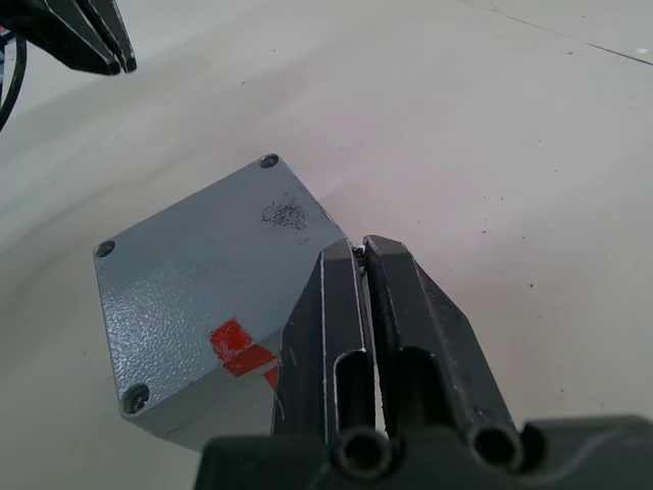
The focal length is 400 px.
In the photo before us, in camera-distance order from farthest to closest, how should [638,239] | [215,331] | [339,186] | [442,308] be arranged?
1. [339,186]
2. [638,239]
3. [215,331]
4. [442,308]

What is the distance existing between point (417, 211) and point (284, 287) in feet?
0.338

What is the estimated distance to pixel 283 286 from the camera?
109 mm

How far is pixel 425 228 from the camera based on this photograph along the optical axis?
18.5 cm

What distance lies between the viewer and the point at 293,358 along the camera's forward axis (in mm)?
66

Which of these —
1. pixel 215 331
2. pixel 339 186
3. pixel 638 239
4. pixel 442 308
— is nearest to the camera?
pixel 442 308

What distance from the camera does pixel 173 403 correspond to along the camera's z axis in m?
0.097

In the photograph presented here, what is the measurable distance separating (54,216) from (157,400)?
21.5 centimetres

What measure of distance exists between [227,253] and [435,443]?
8.3 centimetres

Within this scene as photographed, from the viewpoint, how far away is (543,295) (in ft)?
0.499

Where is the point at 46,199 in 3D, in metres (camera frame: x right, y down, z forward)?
(-0.191, -0.030, 0.267)

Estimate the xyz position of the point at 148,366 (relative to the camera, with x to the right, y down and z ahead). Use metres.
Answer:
(-0.046, 0.031, 0.101)

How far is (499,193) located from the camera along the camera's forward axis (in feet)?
0.624

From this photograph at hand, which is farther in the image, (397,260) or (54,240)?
(54,240)

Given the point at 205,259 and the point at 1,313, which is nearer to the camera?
the point at 205,259

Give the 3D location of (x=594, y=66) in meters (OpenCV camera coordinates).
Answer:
(0.159, -0.107, 0.240)

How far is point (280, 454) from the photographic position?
0.050 m

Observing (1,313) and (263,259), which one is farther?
(1,313)

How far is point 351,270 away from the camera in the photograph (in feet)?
0.286

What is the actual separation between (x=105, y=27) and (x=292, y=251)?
0.085 m

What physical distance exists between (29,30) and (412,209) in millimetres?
156

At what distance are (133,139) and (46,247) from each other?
0.100 metres

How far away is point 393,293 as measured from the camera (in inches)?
2.87
